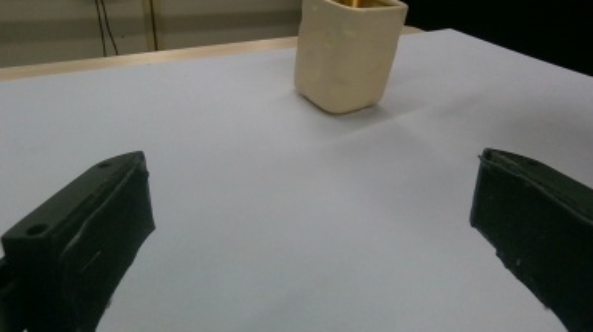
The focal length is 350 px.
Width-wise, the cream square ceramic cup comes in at 0.095 meters.
